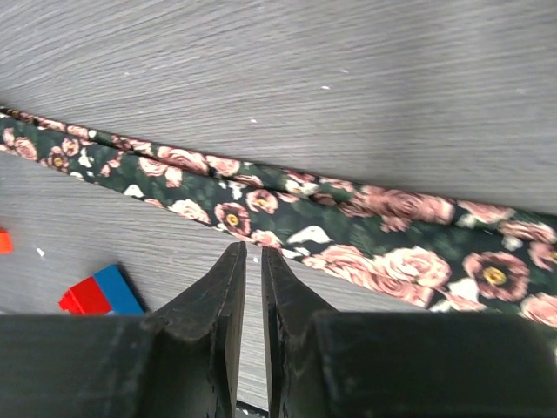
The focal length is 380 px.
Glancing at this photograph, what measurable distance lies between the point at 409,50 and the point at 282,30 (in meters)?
0.061

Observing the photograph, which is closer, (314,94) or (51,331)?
(51,331)

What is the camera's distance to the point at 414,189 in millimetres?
178

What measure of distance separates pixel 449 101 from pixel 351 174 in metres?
0.054

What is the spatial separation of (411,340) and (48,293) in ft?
1.497

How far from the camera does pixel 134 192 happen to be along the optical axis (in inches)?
10.15

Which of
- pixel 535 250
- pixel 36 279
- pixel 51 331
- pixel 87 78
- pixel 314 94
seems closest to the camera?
pixel 51 331

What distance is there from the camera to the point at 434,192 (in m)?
0.174

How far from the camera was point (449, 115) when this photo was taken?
16.1cm

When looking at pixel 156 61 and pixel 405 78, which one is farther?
pixel 156 61

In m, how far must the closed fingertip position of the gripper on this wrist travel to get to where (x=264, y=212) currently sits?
0.063

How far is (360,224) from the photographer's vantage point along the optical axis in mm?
185

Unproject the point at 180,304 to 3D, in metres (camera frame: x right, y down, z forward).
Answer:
(-0.023, 0.022, 0.085)

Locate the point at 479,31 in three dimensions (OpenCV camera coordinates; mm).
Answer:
(77, -68, 147)

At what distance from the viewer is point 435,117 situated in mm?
164

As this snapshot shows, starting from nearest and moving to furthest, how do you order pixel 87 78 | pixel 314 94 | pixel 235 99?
pixel 314 94 → pixel 235 99 → pixel 87 78

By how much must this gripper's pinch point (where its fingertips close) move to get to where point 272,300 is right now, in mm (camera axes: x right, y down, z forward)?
(10, 4, -60)

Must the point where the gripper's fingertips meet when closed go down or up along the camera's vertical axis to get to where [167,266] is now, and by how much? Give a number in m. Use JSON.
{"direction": "down", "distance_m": 0.026}

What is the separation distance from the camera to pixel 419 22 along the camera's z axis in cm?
15.5

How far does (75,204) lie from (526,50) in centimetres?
32.4

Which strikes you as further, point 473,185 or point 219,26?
point 219,26

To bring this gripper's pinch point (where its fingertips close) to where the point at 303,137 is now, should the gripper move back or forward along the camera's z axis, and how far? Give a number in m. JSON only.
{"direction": "forward", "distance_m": 0.047}

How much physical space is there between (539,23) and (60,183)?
0.337 metres

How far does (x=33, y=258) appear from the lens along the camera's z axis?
0.389m

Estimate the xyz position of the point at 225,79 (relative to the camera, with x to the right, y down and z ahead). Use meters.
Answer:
(-0.029, -0.071, 0.206)

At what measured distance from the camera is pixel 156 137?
0.245 m

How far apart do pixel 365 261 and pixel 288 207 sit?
0.160 ft
